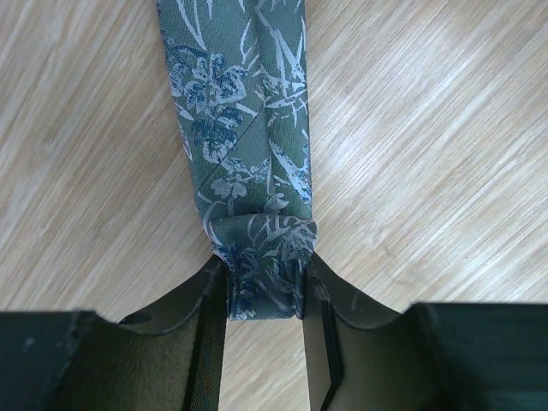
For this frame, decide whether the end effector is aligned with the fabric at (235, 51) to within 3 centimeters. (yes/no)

no

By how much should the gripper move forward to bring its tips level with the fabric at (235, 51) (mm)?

28 millimeters

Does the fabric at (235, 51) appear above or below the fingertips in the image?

above

